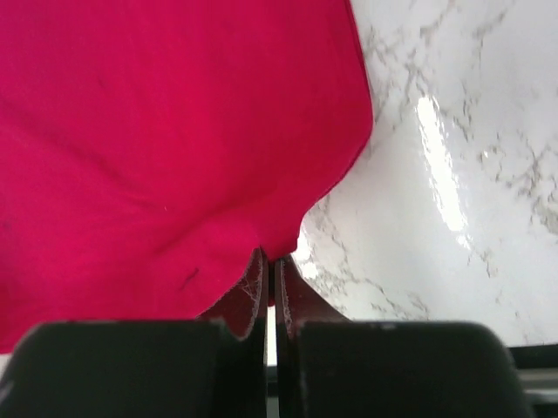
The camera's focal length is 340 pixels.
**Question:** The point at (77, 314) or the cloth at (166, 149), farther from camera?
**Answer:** point at (77, 314)

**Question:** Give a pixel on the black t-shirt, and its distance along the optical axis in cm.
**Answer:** black t-shirt not visible

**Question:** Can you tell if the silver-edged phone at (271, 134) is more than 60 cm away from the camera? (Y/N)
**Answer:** not in view

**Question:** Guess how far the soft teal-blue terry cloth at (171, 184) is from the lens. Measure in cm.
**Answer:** soft teal-blue terry cloth not visible

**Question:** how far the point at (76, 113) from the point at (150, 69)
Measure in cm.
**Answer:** 7.8

